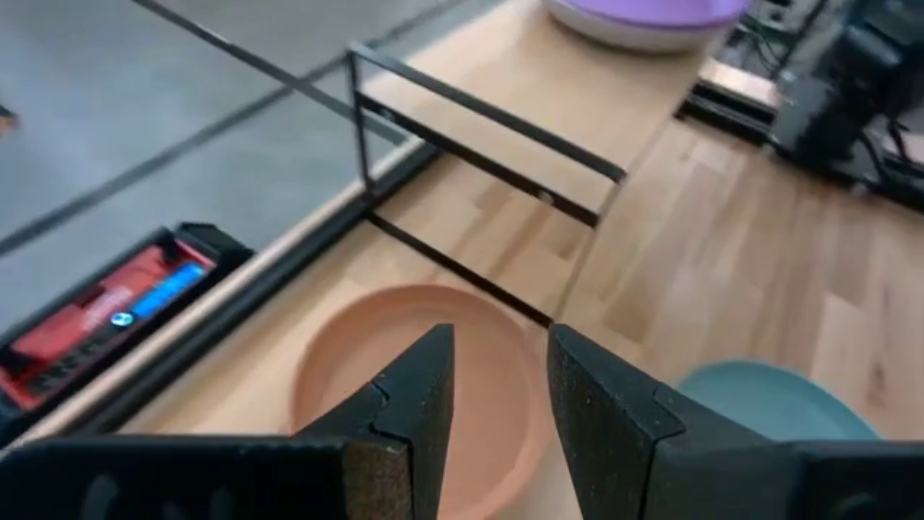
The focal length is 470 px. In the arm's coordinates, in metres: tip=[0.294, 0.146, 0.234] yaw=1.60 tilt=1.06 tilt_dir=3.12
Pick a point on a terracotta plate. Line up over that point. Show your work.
Terracotta plate: pixel (347, 379)
Going straight down, the gripper lands: below the image
Error right in the image ≈ -0.082 m
Error up in the image ≈ 0.109 m
Image right, in the arm's axes = (cos(yaw), sin(yaw)) = (cos(1.60), sin(1.60)) = (-0.029, 1.000)
Image up, in the arm's axes = (-sin(yaw), cos(yaw)) = (-1.000, -0.029)
Move = error right * image right + error up * image up = -0.082 * (-0.029, 1.000) + 0.109 * (-1.000, -0.029) = (-0.107, -0.085) m
Target = tip + move = (0.294, 0.146) + (-0.107, -0.085) = (0.187, 0.061) m
Length of the move = sqrt((-0.107)^2 + (-0.085)^2) = 0.137 m
Lined up before the move (within 0.02 m)? 0.137 >= 0.02, so no
